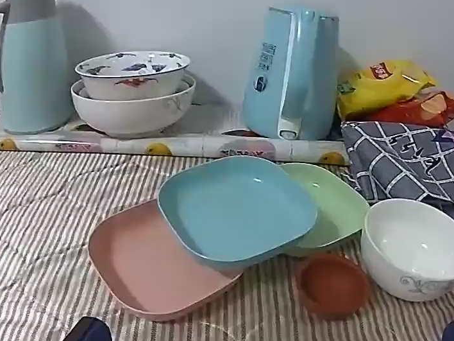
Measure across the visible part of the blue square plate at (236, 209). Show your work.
True size ≈ 13.6 cm
Edge pixels: (175, 234), (299, 186)
Apparent size = sqrt((299 - 175)^2 + (234 - 186)^2) = 133 px
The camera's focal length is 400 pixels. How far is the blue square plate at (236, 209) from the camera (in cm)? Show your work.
Depth = focal length * true size / apparent size = 400 * 13.6 / 133 = 40.9 cm
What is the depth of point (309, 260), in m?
0.376
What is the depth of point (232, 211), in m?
0.406
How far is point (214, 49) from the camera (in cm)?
64.7
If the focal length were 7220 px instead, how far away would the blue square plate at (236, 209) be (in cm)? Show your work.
Depth = focal length * true size / apparent size = 7220 * 13.6 / 133 = 738.3 cm
